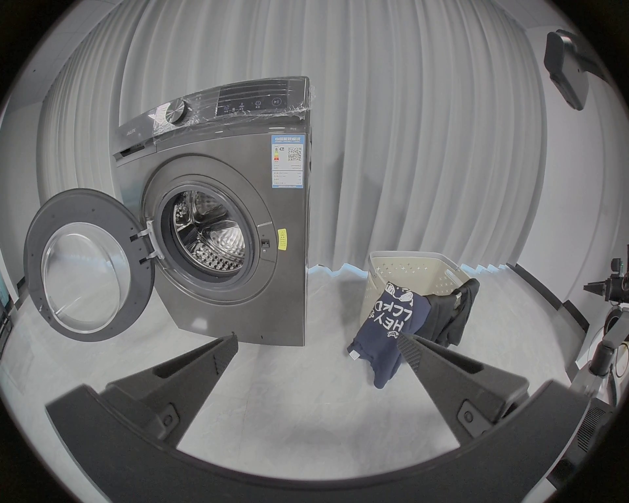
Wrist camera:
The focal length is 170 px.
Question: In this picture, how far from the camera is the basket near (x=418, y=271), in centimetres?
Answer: 69.8

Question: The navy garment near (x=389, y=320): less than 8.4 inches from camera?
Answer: no

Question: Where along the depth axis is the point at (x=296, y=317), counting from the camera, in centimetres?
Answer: 53.7

